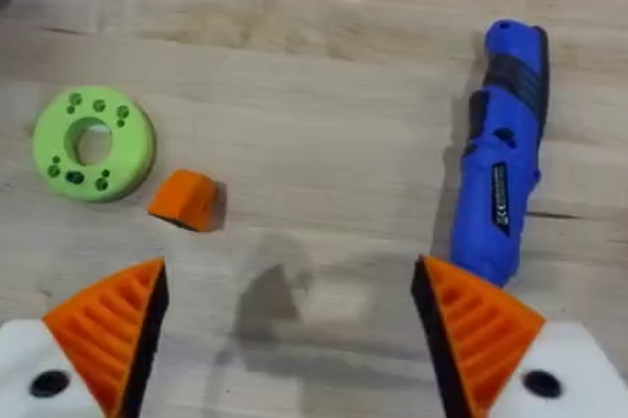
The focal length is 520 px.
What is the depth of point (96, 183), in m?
0.389
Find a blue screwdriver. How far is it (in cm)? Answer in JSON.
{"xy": [500, 155], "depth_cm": 35.5}
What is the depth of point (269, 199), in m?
0.401
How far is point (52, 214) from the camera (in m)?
0.408
